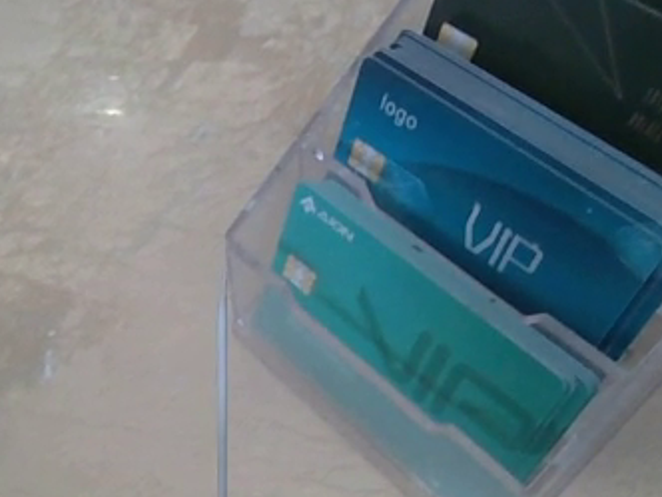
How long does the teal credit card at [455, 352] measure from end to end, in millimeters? That's around 89 millimeters.
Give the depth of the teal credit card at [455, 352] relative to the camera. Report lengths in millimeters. Close to 190 millimeters.
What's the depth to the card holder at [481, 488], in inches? Roughly 7.8 inches.
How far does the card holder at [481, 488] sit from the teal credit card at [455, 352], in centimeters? My estimate is 3.7 centimeters.
